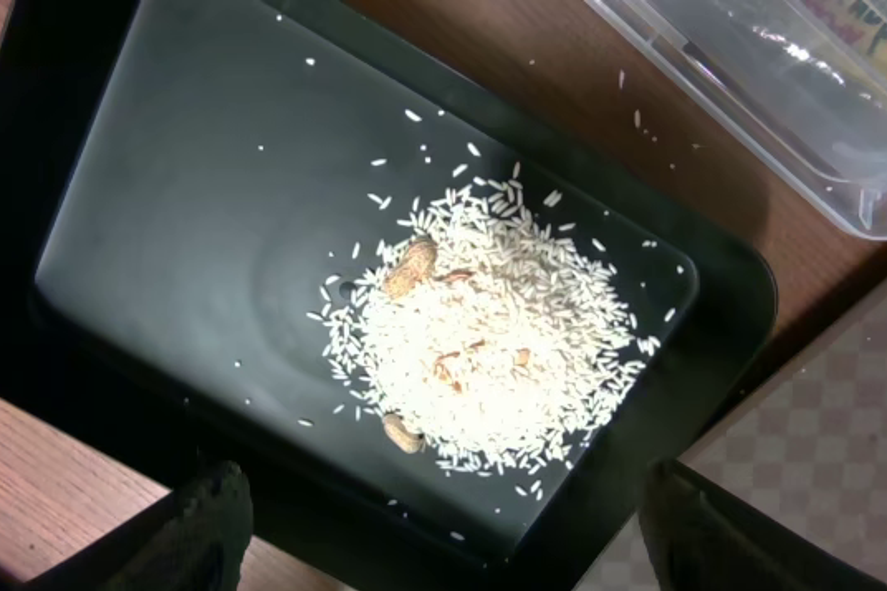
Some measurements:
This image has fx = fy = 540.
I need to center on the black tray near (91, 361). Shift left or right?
Left.

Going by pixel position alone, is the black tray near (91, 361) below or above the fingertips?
Above.

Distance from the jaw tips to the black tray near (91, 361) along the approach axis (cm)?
13.1 centimeters.

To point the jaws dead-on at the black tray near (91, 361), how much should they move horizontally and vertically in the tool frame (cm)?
15.5 centimeters left, 5.8 centimeters down.

